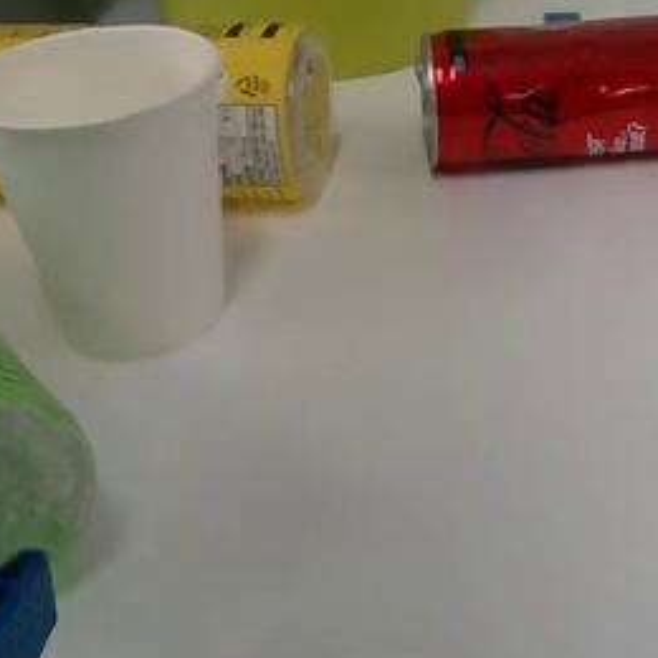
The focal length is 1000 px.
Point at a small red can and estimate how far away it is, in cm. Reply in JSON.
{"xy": [656, 84], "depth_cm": 36.5}
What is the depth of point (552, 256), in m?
0.339
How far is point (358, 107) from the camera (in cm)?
45.1
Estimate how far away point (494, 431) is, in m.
0.267
